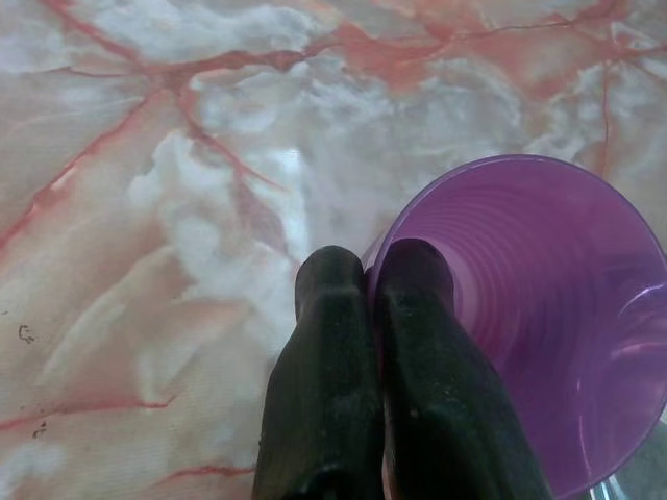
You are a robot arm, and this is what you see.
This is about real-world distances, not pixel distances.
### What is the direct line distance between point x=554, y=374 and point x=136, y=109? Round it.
about 21 centimetres

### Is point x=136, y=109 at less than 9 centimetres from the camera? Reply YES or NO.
NO

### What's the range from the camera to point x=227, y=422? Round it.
about 16 centimetres

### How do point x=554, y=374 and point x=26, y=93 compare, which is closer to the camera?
point x=554, y=374

